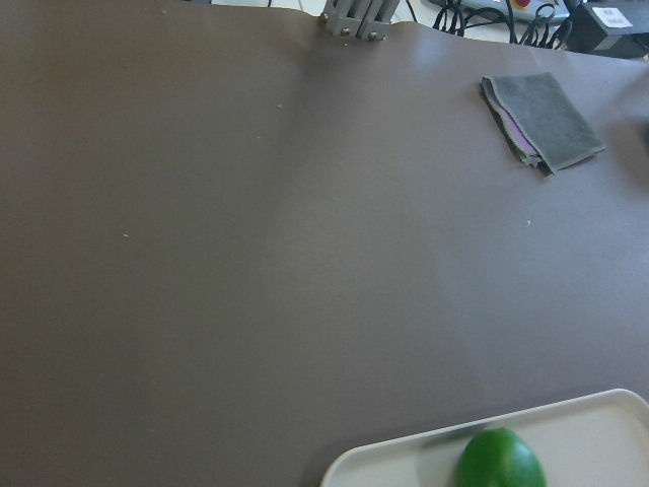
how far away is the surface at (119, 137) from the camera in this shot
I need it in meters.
Roughly 0.364 m.
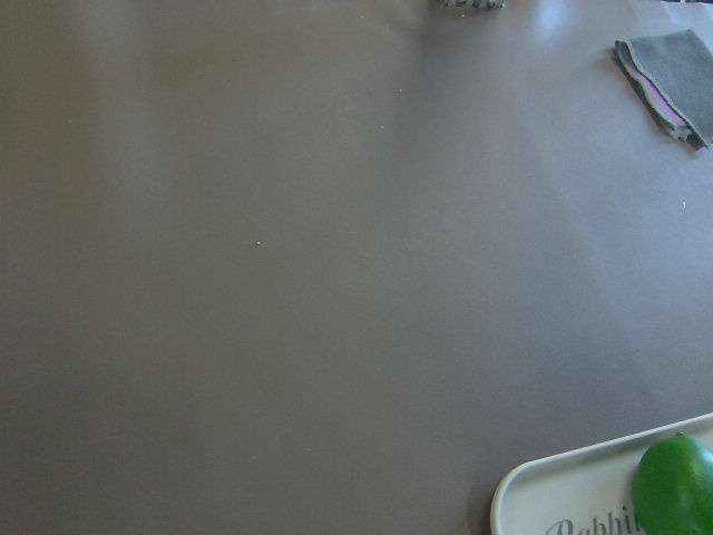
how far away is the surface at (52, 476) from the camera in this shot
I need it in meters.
Roughly 0.251 m.
